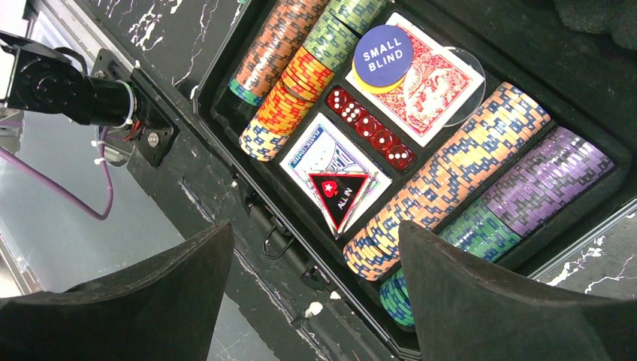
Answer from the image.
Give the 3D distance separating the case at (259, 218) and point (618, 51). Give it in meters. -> That's roughly 0.304 m.
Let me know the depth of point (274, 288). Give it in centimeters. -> Around 36.8 cm.
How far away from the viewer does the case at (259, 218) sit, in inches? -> Its depth is about 13.7 in.
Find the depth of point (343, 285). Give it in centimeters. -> 27.1 cm, roughly.
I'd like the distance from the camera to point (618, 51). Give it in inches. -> About 6.9 in.
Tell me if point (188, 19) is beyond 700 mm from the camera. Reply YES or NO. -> NO
